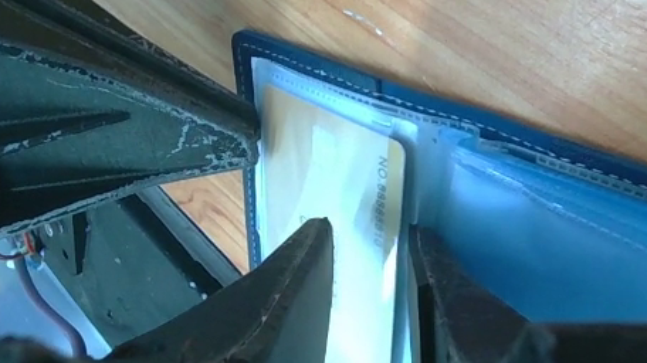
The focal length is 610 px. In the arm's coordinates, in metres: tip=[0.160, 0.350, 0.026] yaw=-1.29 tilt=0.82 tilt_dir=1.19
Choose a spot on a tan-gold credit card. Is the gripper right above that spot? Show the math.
Tan-gold credit card: at (329, 170)
Spot straight below the gripper: (379, 228)
Gap right in the image: about -0.019 m
Gap up in the image: about 0.010 m
Image right, in the arm's axes = (cos(yaw), sin(yaw)) = (cos(-1.29), sin(-1.29)) = (0.277, -0.961)
Image up, in the arm's axes = (-sin(yaw), cos(yaw)) = (0.961, 0.277)
Move = gap right * image right + gap up * image up = -0.019 * (0.277, -0.961) + 0.010 * (0.961, 0.277) = (0.004, 0.021) m
New position = tip + move = (0.160, 0.350) + (0.004, 0.021) = (0.164, 0.371) m
Length of the move = sqrt(0.004^2 + 0.021^2) = 0.021 m
Lined up (within 0.02 m)? 0.021 >= 0.02, so no
